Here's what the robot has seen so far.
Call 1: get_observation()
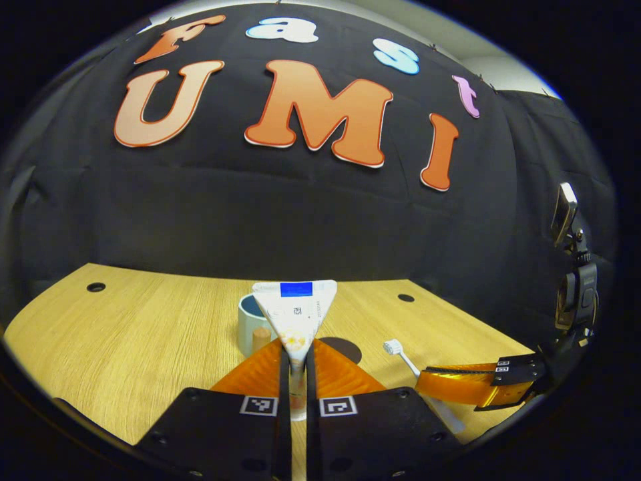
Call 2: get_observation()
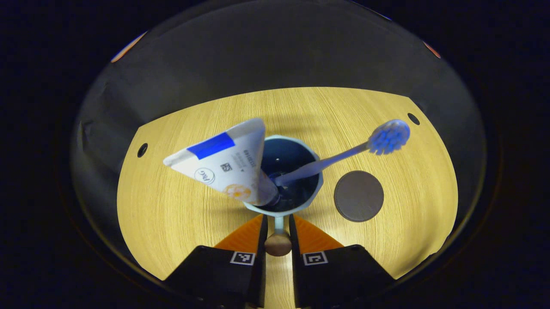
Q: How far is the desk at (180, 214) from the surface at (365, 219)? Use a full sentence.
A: From the desk at (180, 214) to the surface at (365, 219) it is 38.8 cm.
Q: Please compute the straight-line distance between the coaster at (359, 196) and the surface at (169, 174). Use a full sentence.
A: The 3D distance between the coaster at (359, 196) and the surface at (169, 174) comes to 44.8 cm.
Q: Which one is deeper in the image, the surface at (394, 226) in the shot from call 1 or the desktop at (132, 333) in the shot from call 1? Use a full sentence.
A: As for the desktop at (132, 333) in the shot from call 1 and the surface at (394, 226) in the shot from call 1, the farther away is the surface at (394, 226) in the shot from call 1.
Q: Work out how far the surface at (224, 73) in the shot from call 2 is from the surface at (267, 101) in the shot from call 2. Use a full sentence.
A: The segment joining the surface at (224, 73) in the shot from call 2 and the surface at (267, 101) in the shot from call 2 has a length of 15.2 cm.
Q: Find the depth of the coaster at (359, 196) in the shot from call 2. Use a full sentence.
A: From where the picture was taken, the coaster at (359, 196) in the shot from call 2 is about 22.1 cm away.
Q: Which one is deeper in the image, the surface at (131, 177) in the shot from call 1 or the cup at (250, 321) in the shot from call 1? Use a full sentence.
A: Of the cup at (250, 321) in the shot from call 1 and the surface at (131, 177) in the shot from call 1, the one sitting further away is the surface at (131, 177) in the shot from call 1.
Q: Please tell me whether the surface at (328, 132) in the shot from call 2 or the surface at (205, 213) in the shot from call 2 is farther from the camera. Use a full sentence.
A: Seen from the camera, of the surface at (328, 132) in the shot from call 2 and the surface at (205, 213) in the shot from call 2 the further one is the surface at (328, 132) in the shot from call 2.
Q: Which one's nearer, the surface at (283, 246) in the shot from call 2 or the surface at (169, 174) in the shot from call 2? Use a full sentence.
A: Between the surface at (283, 246) in the shot from call 2 and the surface at (169, 174) in the shot from call 2, the one that comes first in depth is the surface at (283, 246) in the shot from call 2.
